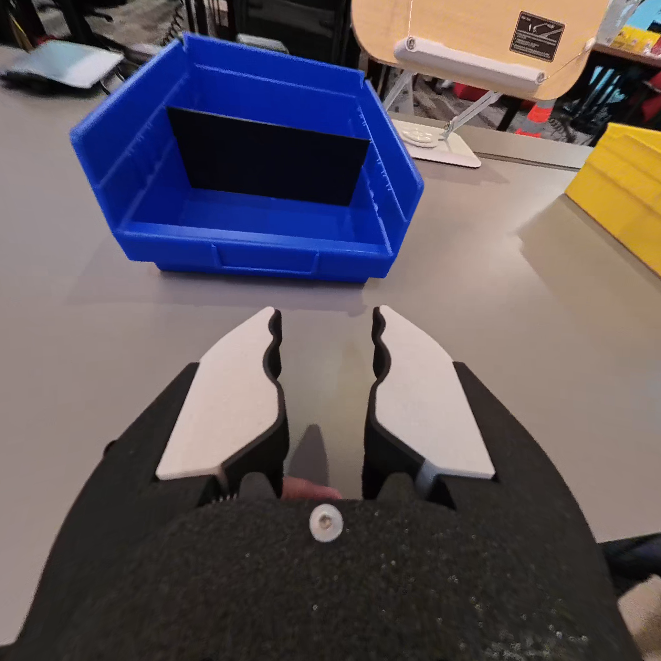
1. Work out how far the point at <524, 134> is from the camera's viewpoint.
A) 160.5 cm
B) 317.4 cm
A
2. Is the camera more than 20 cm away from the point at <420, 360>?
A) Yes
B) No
B
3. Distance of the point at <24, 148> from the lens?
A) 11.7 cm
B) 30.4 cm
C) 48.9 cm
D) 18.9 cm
B
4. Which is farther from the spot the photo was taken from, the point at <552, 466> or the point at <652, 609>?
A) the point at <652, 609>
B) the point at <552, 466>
A
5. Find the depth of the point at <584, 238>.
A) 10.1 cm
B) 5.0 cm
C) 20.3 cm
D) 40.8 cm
D
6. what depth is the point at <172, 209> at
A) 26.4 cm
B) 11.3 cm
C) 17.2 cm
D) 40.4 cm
A
